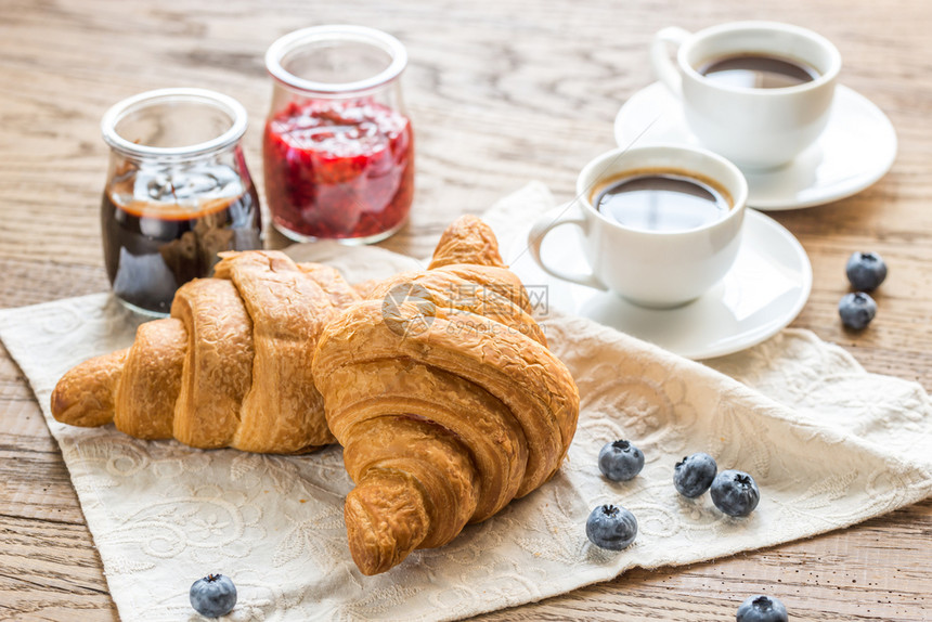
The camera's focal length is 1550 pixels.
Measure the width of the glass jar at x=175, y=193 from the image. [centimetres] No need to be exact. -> 6
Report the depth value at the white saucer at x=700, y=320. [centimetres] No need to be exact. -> 65
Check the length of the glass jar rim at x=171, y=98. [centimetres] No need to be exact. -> 6
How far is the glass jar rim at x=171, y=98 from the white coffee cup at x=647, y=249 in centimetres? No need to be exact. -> 21
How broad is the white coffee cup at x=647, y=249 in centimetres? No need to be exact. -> 7
